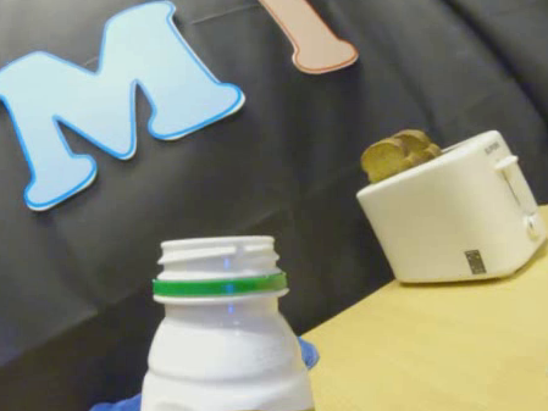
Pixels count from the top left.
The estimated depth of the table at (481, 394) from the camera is 9 in.
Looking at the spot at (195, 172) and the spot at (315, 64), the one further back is the spot at (315, 64).
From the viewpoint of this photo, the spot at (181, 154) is 22 in away.
